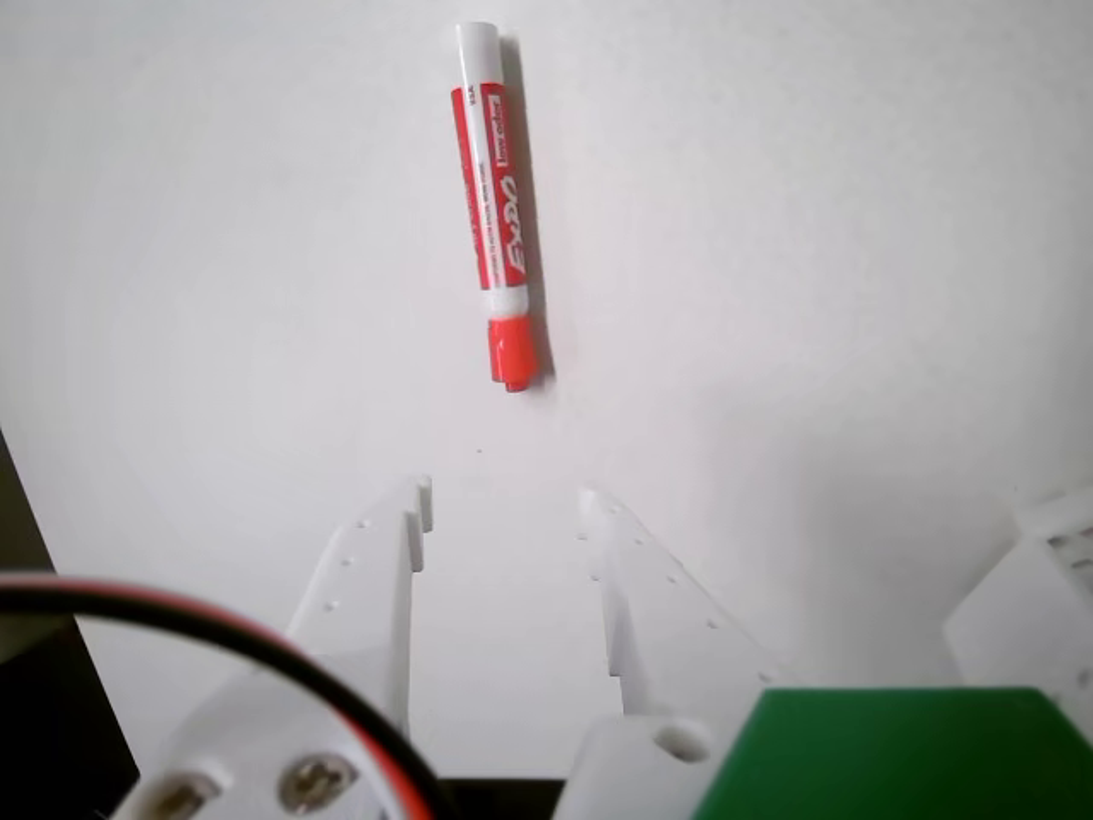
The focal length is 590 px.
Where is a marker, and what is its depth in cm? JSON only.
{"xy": [480, 103], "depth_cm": 18.8}
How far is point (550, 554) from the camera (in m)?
0.255
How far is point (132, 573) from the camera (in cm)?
37.1
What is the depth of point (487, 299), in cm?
21.1
